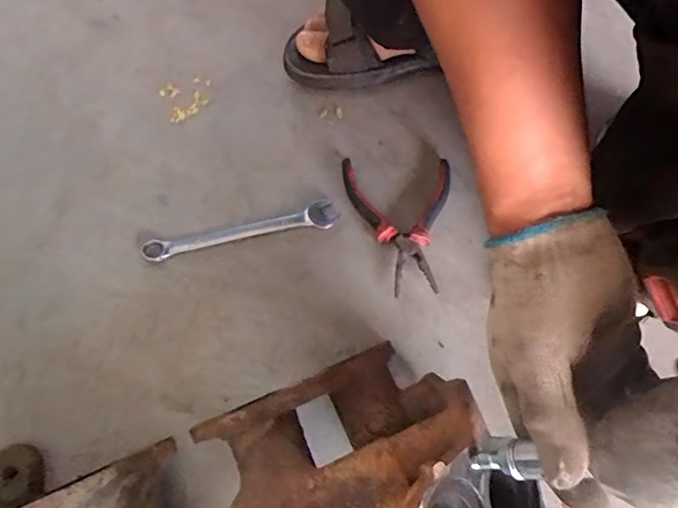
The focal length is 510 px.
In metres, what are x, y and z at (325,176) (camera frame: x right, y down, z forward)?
(-0.013, -0.080, 0.523)

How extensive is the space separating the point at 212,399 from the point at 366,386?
0.144 meters

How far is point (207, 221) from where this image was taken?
1.656 feet

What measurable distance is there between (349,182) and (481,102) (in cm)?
24.6

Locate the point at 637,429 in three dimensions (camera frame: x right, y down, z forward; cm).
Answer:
(13.4, 7.8, 21.9)

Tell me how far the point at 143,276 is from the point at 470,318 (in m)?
0.303

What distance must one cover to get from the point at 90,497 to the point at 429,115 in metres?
0.446

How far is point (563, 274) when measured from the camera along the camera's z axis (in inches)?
9.94

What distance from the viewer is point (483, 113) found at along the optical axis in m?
0.260

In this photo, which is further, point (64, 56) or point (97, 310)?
point (64, 56)

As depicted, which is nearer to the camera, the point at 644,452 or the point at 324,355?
the point at 644,452

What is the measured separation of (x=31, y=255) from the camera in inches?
19.47

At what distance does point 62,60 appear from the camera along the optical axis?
603mm

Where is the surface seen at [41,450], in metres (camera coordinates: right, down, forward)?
(-0.237, 0.158, 0.424)

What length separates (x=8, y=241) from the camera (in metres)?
0.516

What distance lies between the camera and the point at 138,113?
0.559 m

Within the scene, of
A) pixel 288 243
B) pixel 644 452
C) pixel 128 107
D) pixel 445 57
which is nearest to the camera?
pixel 644 452

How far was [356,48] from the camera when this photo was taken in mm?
521

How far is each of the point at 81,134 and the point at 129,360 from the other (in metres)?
0.256

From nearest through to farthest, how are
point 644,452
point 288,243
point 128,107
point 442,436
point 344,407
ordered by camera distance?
1. point 644,452
2. point 442,436
3. point 344,407
4. point 288,243
5. point 128,107

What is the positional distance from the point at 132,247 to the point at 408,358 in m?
0.282

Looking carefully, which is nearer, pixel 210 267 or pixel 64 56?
pixel 210 267

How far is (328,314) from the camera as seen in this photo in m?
0.461
